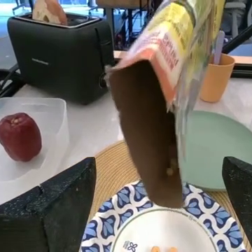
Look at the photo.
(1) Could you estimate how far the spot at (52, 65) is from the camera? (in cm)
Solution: 52.1 cm.
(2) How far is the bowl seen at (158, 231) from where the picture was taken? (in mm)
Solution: 296 mm.
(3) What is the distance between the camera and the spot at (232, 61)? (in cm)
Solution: 51.2 cm.
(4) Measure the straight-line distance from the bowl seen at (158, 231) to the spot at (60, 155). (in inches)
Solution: 8.5 in.
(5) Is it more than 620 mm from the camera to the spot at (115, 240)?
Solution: No.
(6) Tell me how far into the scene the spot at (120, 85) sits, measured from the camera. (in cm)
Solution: 11.5 cm.
